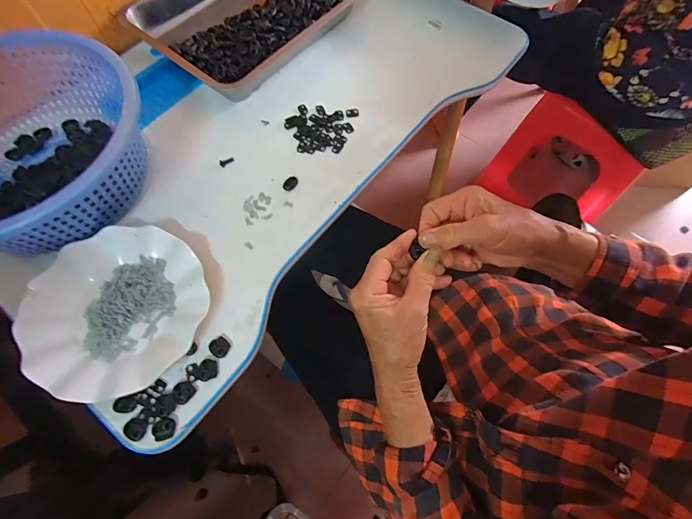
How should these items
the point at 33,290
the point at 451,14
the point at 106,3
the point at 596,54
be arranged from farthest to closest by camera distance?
1. the point at 596,54
2. the point at 451,14
3. the point at 106,3
4. the point at 33,290

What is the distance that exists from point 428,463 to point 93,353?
1.149ft

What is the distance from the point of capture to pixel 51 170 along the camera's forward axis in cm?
42.6

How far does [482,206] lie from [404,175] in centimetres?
69.3

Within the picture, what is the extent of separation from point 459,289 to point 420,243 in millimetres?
175

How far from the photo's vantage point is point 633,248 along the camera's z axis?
343 mm

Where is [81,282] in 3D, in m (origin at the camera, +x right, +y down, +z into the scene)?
(-0.300, 0.026, 0.405)

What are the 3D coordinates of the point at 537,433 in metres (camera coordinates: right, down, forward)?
(0.153, 0.138, 0.284)

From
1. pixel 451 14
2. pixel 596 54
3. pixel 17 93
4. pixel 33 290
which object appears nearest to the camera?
pixel 33 290

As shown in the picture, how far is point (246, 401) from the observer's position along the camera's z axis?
99.9 centimetres

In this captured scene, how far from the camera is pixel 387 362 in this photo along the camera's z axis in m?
0.308

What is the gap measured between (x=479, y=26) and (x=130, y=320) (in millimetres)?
679

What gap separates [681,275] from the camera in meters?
0.326

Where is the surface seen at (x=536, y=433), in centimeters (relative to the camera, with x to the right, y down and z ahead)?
(15.2, 13.9, 28.5)

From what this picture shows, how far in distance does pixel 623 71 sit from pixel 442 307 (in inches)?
22.49

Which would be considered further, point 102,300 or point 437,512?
point 102,300

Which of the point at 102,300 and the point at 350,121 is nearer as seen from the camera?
the point at 102,300

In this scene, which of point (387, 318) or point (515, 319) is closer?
point (387, 318)

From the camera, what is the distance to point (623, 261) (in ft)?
1.097

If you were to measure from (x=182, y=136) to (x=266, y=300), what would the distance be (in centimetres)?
28.0

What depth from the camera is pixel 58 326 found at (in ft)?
1.242

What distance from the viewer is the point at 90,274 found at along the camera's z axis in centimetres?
41.0

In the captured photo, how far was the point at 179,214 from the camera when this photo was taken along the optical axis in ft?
1.459
